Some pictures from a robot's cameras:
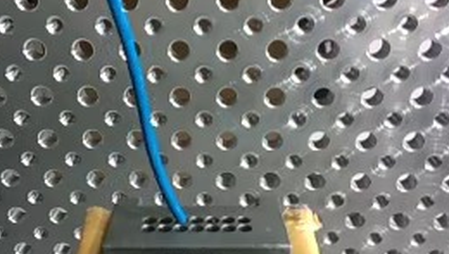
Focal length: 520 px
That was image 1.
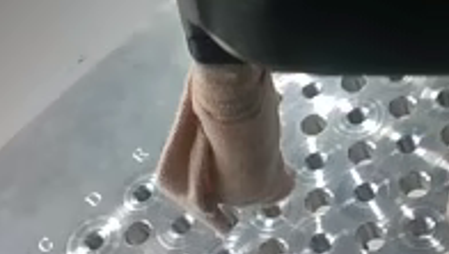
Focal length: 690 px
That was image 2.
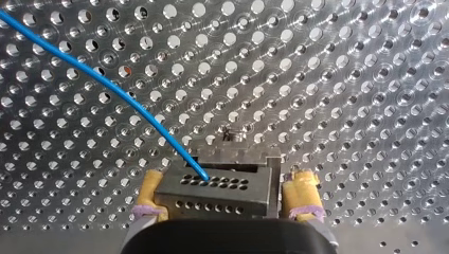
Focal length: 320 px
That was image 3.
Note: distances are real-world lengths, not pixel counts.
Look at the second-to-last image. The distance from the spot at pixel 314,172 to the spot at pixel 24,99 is one hundred twenty-two centimetres.
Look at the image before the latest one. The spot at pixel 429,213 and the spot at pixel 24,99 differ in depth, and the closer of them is the spot at pixel 429,213.
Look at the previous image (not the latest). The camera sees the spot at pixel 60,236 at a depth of twenty-three centimetres.
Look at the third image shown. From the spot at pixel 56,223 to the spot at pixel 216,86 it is twenty-one centimetres.
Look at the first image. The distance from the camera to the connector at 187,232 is thirteen centimetres.
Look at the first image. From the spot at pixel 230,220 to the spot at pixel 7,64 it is thirteen centimetres.
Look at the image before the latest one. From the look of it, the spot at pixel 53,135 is twenty-six centimetres from the camera.
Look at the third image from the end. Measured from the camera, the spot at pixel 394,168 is twenty-four centimetres away.
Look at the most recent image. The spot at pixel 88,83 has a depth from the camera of twenty-five centimetres.
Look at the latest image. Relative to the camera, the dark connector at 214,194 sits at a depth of fourteen centimetres.
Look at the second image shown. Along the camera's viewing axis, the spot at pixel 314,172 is twenty-one centimetres out.
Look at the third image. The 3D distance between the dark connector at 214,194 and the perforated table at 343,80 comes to fifteen centimetres.
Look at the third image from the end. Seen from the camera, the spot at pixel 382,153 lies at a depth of twenty-three centimetres.
